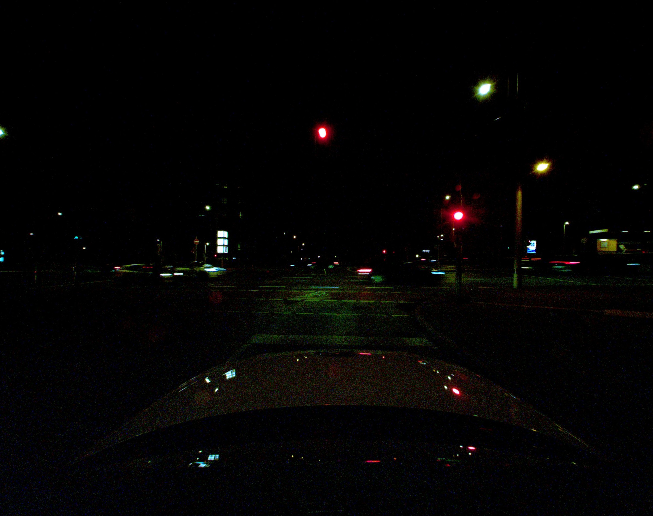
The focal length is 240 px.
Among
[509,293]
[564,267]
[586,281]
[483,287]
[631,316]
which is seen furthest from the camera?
[564,267]

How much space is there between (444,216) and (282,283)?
44560mm

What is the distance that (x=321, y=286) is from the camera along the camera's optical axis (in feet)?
45.1

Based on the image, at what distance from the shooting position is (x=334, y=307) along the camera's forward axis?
7.76 m

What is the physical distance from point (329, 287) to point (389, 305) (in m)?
5.65

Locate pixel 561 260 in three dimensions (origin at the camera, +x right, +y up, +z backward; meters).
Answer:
(16.40, -0.31, -17.40)

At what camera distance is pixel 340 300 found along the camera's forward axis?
29.8 feet

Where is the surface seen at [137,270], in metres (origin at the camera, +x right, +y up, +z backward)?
(-12.79, -0.92, -16.19)

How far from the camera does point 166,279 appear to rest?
17.1m

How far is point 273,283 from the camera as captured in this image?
15.5 metres

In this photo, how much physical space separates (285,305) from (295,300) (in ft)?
3.15

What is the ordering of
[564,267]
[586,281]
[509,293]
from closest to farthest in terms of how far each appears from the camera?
[509,293]
[586,281]
[564,267]

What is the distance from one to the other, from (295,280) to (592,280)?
18.1 meters

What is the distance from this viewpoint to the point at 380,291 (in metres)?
11.6

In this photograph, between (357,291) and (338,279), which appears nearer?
(357,291)

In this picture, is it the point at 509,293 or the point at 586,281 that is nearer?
the point at 509,293

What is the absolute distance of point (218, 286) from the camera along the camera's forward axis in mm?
14254

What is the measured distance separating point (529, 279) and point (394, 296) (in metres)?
11.4

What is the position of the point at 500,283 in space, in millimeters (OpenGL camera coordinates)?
(9880, -1533, -14202)

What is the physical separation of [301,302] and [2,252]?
86948 millimetres

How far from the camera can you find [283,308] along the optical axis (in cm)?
771

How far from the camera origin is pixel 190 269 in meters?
19.2
